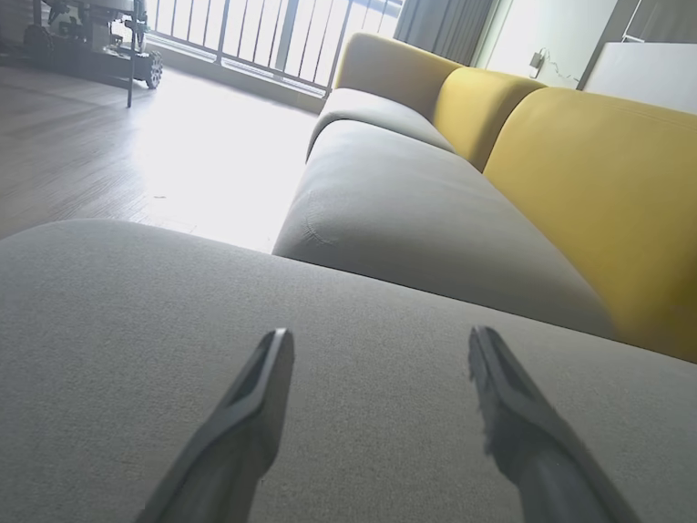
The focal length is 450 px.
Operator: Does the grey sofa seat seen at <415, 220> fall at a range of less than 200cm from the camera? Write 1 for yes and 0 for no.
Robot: 1
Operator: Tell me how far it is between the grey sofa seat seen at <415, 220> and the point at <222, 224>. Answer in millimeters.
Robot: Looks like 766mm.
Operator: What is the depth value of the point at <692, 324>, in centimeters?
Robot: Maybe 65.3cm.
